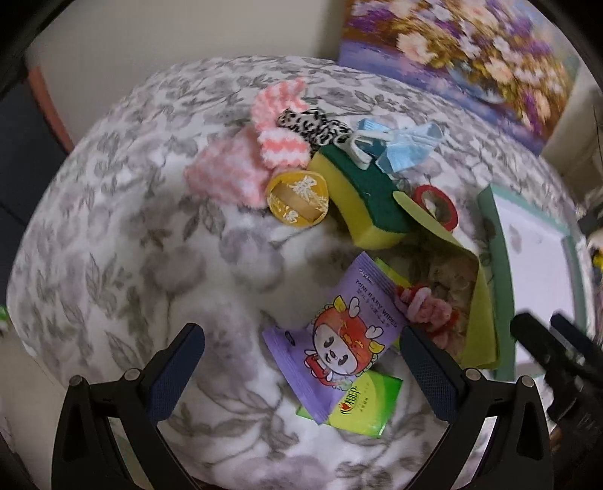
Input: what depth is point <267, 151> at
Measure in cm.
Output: 15.6 cm.
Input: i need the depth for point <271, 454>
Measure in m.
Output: Depth: 0.129 m.
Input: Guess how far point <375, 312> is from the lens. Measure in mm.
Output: The camera is 137 mm from point <375, 312>.
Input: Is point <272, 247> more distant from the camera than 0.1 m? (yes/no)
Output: yes
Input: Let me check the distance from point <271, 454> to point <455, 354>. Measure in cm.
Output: They're about 15.4 cm apart.
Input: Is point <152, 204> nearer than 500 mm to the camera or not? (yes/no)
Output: yes
